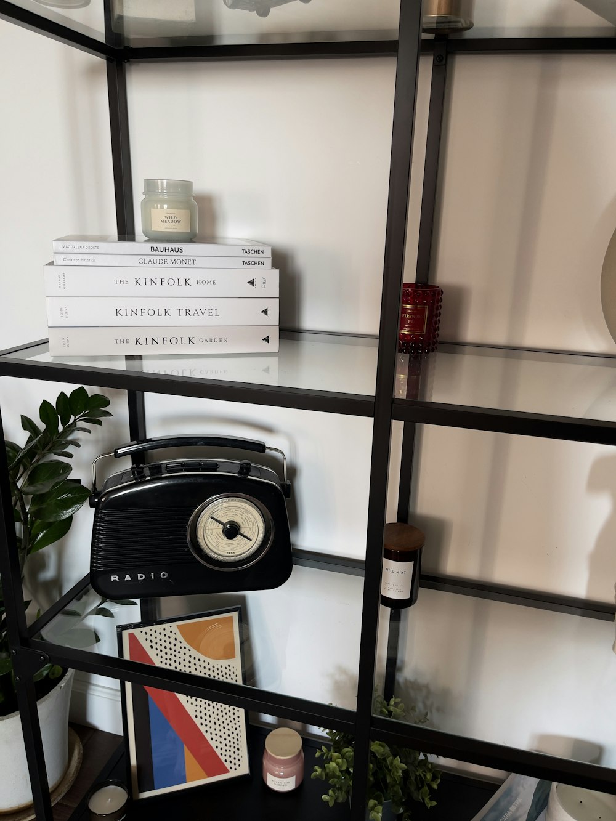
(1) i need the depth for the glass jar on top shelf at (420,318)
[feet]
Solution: 3.9 ft.
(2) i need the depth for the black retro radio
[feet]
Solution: 4.1 ft.
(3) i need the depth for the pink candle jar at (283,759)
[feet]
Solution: 4.6 ft.
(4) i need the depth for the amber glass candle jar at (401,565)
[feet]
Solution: 4.1 ft.
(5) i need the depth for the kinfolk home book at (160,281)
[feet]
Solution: 3.7 ft.
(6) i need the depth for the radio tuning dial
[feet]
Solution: 4.1 ft.
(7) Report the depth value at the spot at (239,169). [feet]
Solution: 4.2 ft.
